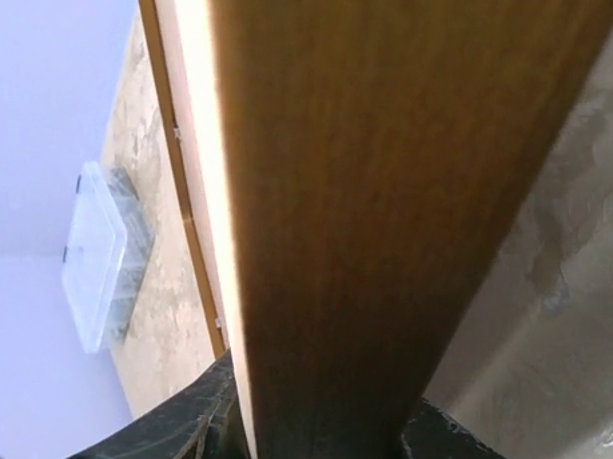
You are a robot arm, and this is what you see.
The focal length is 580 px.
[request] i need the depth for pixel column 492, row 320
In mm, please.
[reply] 286 millimeters
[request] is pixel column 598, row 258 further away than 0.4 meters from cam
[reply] no
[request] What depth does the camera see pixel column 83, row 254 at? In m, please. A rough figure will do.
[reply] 0.72 meters
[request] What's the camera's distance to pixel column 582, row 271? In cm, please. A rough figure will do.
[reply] 25 centimeters
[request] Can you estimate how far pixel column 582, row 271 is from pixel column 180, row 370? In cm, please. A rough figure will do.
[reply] 45 centimeters
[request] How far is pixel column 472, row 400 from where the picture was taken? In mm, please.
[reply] 298 millimeters
